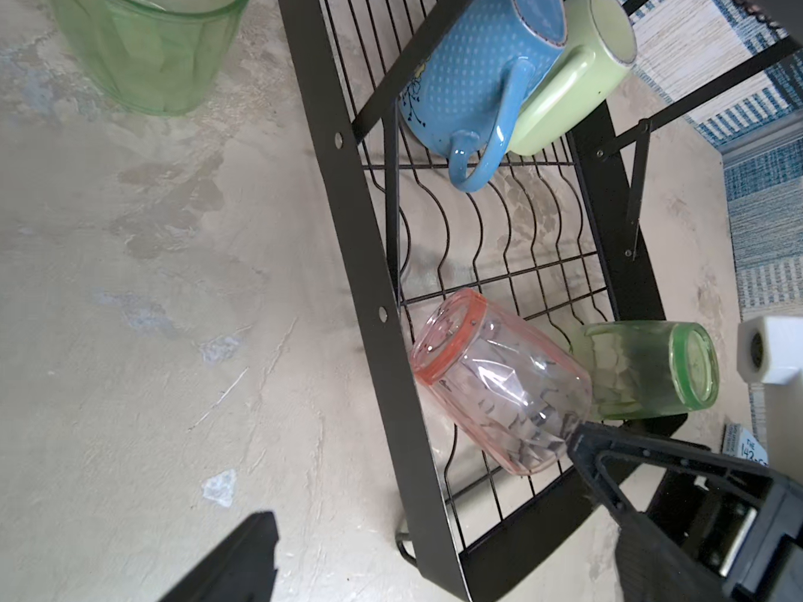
Input: Are my fingertips within 0.22 m of the dish rack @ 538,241? Answer in JSON.
Output: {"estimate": false}
Input: Are my fingertips within 0.17 m of the green mug @ 591,69? Answer in JSON.
Output: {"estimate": false}
Input: Are my fingertips within 0.1 m of the blue mug @ 466,91? Answer in JSON.
Output: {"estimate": false}
